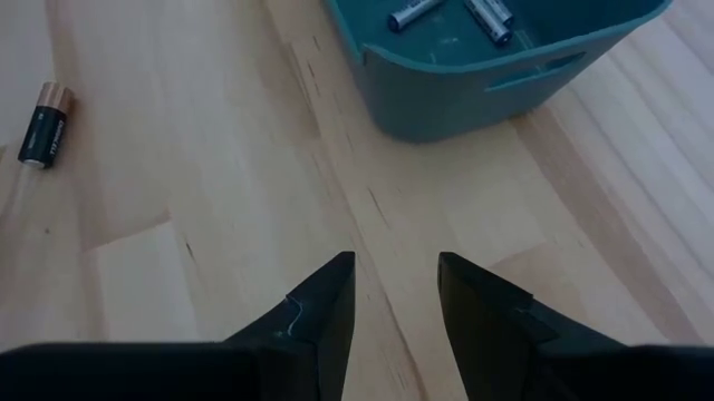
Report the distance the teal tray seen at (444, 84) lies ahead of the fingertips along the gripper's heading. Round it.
Approx. 0.05 meters
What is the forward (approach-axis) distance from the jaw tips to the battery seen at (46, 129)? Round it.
Approx. 0.10 meters
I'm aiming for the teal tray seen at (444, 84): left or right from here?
Right
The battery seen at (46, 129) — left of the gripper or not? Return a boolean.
True
